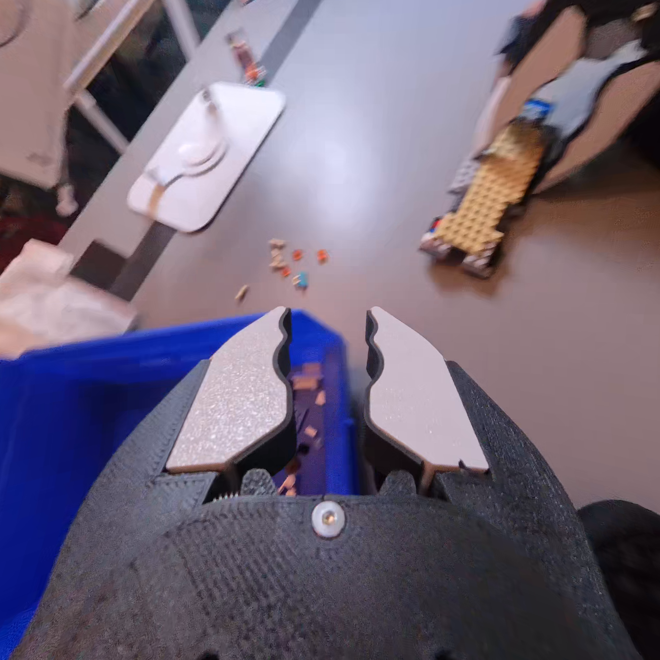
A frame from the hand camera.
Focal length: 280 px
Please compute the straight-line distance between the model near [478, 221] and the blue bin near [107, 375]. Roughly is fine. Approximately 39 centimetres
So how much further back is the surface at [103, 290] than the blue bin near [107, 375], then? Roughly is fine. Approximately 9 centimetres
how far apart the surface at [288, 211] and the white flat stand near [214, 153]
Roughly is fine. Approximately 15 centimetres
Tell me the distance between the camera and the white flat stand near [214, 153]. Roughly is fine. Approximately 37 centimetres
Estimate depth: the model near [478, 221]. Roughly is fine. Approximately 23 centimetres
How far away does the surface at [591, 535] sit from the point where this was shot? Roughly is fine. Approximately 17 centimetres
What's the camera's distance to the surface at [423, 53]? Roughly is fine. Approximately 33 centimetres
